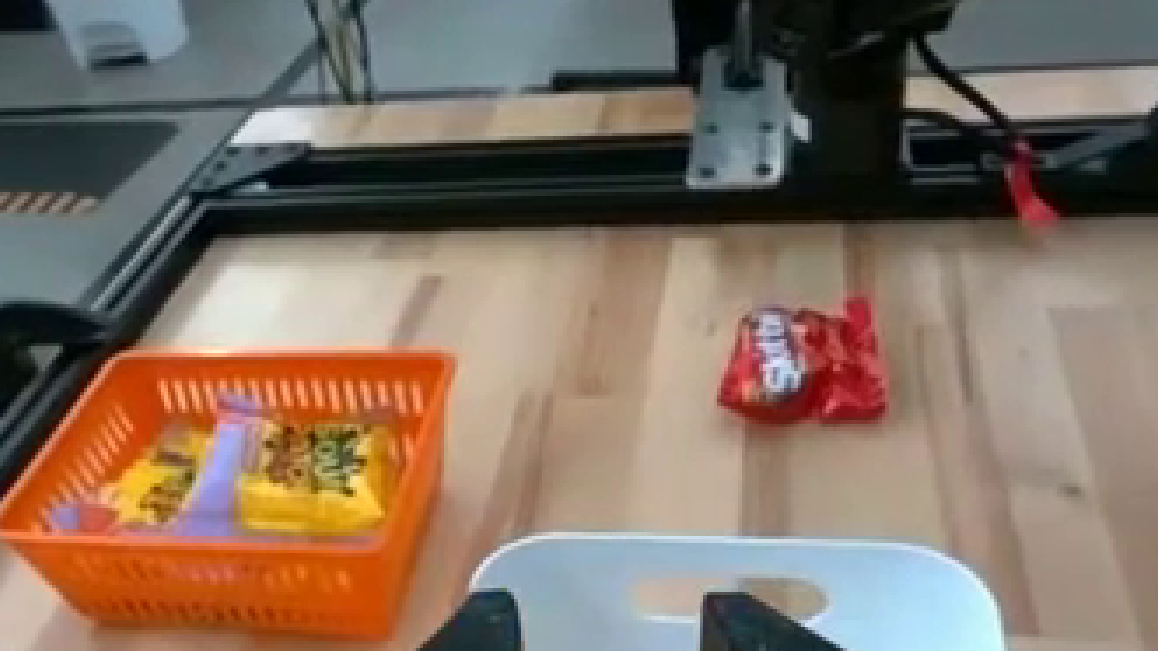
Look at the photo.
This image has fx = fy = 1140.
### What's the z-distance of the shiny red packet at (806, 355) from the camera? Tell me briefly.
I'd say 47.4 centimetres.

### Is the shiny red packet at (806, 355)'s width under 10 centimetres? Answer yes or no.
Yes

